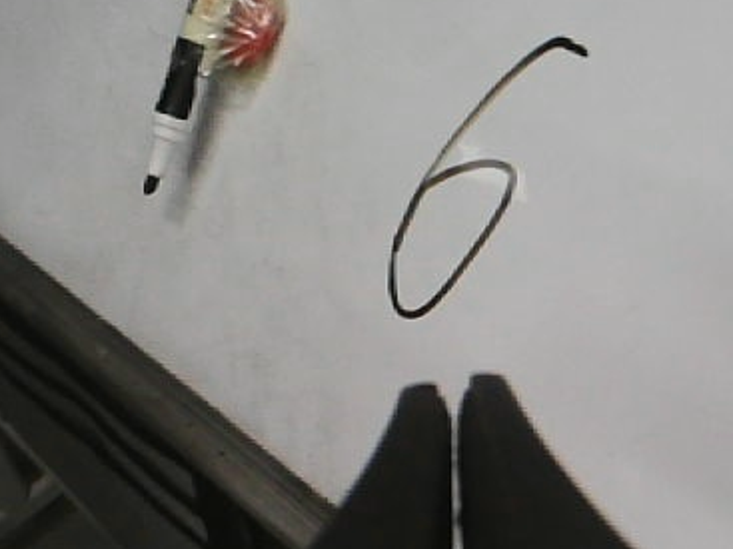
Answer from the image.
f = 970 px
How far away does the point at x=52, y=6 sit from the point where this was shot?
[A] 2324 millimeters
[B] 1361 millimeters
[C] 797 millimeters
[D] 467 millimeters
[D] 467 millimeters

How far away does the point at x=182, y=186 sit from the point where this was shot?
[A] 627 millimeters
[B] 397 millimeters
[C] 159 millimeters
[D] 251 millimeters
[B] 397 millimeters

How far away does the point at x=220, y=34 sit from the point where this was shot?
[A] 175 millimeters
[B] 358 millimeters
[B] 358 millimeters

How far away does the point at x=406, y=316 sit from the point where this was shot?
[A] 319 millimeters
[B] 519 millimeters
[A] 319 millimeters

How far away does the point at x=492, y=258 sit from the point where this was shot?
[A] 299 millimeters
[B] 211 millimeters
[A] 299 millimeters

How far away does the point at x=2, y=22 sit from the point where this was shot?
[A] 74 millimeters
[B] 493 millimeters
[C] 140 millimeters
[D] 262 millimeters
[B] 493 millimeters

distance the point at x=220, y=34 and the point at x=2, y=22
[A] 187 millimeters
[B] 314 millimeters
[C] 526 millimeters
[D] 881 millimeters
[A] 187 millimeters

